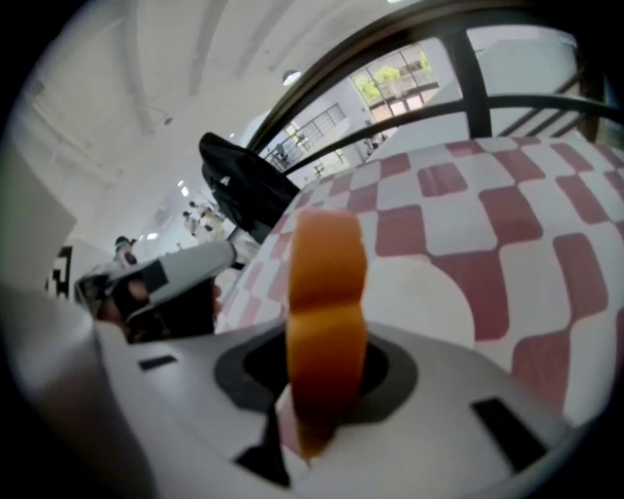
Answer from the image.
Which is nearer to the camera, would you say: the surface at (428, 170) or the surface at (214, 147)?

The surface at (428, 170).

what depth is the surface at (342, 193) at
Answer in centimeters.

30.9 centimetres.

So how far away from us is the surface at (218, 176) in this picture in centimeters?

40.0 centimetres.

